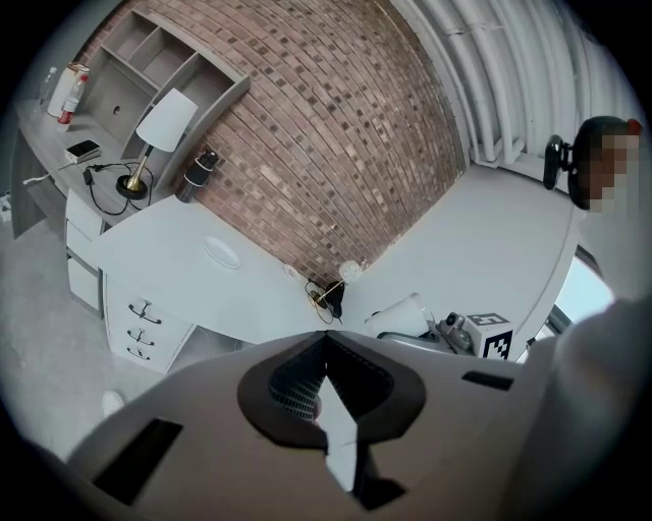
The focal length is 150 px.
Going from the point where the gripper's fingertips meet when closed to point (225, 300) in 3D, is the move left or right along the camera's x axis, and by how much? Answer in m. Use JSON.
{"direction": "left", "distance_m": 0.315}

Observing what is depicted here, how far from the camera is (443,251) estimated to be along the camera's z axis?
3.181ft

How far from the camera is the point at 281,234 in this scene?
888 millimetres

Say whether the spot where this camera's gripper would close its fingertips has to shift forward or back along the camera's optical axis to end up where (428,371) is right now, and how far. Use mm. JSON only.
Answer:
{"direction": "back", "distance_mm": 65}

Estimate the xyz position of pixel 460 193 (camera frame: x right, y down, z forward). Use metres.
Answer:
(1.227, -0.565, 1.047)

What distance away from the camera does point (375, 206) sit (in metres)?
0.990

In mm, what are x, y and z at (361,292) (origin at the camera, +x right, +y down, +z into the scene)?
(305, 290, 1209)

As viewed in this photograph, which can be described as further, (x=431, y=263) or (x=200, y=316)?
(x=431, y=263)

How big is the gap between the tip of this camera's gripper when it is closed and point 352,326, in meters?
1.111

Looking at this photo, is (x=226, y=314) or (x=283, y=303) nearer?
(x=226, y=314)

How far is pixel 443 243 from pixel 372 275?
24.24 inches

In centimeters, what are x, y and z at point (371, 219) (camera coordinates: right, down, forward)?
(33.6, -26.5, 103.8)

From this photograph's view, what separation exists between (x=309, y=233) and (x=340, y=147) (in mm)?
531

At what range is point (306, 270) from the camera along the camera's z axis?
1090 millimetres

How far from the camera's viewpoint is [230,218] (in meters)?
0.740

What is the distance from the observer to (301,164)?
2.350 ft

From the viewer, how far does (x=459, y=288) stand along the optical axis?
0.800 metres

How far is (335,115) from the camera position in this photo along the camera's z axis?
62.4 centimetres

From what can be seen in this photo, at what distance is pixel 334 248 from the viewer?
107.2cm

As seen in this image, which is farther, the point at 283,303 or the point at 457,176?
the point at 457,176

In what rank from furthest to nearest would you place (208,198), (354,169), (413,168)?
(413,168)
(354,169)
(208,198)

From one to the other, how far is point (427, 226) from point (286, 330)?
128.1 cm

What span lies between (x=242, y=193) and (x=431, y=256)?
129.6 centimetres

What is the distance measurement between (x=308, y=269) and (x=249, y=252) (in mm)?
455

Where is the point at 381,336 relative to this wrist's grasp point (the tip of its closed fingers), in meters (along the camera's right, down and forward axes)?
(0.060, 0.040, 0.053)

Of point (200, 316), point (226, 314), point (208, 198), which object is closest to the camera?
point (200, 316)

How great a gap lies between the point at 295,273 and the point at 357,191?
654 mm
